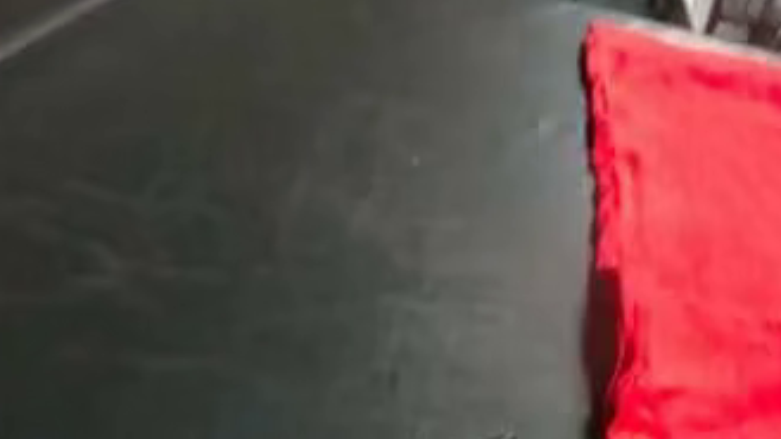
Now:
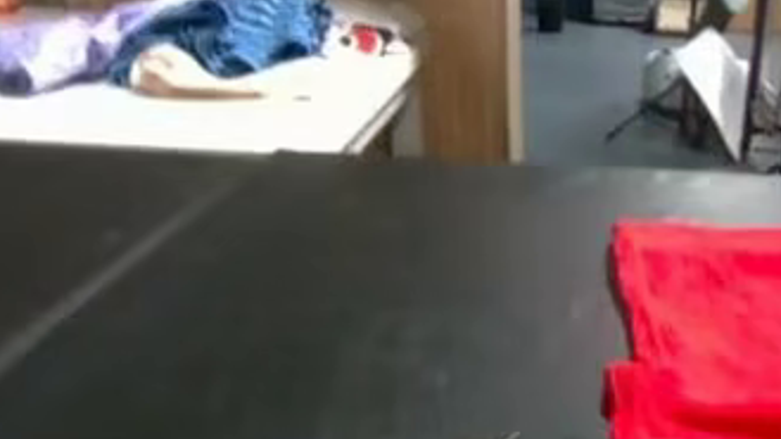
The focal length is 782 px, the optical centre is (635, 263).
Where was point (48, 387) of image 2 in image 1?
[23, 101]
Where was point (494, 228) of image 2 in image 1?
[467, 40]
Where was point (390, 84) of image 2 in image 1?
out of view
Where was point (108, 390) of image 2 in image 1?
[84, 114]
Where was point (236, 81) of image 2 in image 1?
out of view
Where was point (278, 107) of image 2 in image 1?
out of view
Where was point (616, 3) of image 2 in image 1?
out of view
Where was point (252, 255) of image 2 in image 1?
[224, 19]
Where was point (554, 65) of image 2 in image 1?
out of view
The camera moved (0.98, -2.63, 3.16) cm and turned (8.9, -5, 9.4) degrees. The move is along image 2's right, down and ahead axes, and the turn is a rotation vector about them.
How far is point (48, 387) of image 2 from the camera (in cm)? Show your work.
Match in image 1: (23, 101)
Lens distortion: too large to triangulate
Depth by eye ~ 31.5 cm
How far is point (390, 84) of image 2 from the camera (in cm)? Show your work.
Match in image 1: out of view, so can't triangulate
Depth by eye ~ 88.0 cm
